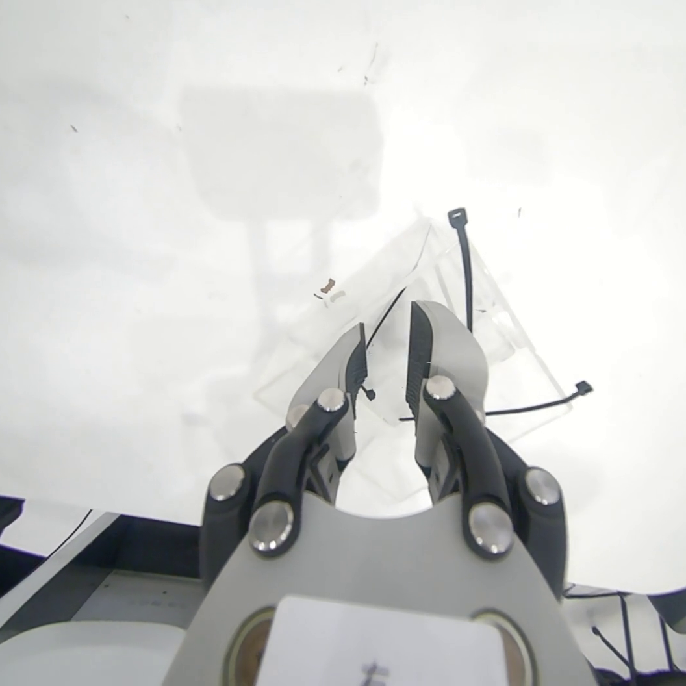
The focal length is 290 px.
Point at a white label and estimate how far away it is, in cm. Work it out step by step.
Position in the image: (369, 643)
Edges: (267, 641), (503, 641)
Size in pixels = 503 - 267 = 236 px
Physical size ≈ 3.6 cm
Distance from the camera = focal length * physical size / size in pixels = 290 * 3.6 / 236 = 4.4 cm
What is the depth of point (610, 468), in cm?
21.5
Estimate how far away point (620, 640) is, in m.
2.22
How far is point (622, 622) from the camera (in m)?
2.12
